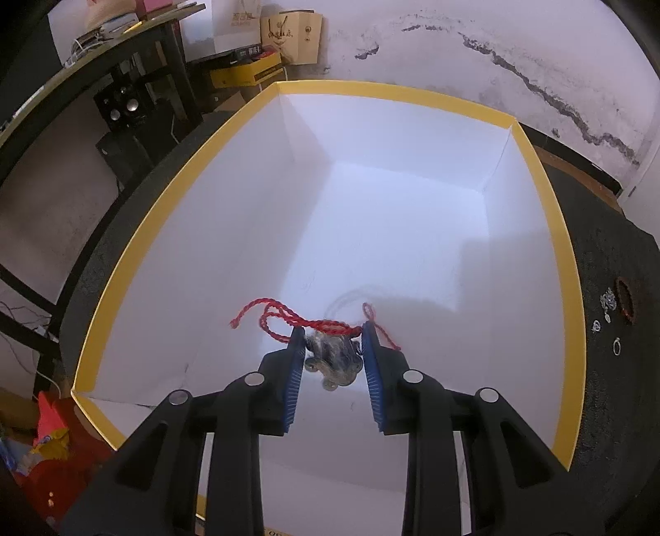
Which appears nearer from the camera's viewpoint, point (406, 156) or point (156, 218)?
point (156, 218)

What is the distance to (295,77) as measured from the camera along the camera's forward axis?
1274 millimetres

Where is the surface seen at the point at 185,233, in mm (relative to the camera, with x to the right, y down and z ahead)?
(-98, -22, 151)

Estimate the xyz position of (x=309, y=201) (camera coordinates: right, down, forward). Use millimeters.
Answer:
(-21, -67, 254)

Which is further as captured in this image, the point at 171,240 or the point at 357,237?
the point at 357,237

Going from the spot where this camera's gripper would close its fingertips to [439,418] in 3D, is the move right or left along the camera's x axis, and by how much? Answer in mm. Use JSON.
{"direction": "right", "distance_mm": 30}

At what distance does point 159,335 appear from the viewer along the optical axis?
13.9 cm

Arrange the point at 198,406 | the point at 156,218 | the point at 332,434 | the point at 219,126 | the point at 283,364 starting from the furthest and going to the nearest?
the point at 219,126 > the point at 332,434 > the point at 156,218 > the point at 283,364 > the point at 198,406

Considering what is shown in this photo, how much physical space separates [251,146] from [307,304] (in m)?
0.145

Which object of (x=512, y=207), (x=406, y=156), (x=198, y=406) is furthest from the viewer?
(x=406, y=156)

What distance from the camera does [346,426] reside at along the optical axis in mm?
152

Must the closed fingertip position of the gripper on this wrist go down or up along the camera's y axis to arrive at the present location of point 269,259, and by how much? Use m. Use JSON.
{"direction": "up", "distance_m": 0.041}

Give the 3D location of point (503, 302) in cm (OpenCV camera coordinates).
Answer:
(14.0, 2.9, 17.0)

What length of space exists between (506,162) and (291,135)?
0.227 m

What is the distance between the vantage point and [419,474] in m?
0.038

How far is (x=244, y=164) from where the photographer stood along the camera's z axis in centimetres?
19.7

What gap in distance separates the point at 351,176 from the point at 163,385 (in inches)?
10.68

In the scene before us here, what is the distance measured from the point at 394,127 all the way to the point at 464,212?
11.3 centimetres

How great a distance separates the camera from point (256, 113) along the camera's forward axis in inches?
7.42

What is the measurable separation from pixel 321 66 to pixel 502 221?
5.023 feet

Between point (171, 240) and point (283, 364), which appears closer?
point (283, 364)

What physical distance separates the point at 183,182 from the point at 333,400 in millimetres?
181

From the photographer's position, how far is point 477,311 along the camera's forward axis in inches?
7.31

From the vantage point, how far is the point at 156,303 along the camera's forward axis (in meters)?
0.134

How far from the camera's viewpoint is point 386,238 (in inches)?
8.93

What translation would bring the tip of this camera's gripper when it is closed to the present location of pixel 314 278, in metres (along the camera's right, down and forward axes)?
(-0.013, -0.025, 0.080)

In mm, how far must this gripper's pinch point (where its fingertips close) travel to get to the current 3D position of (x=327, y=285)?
79
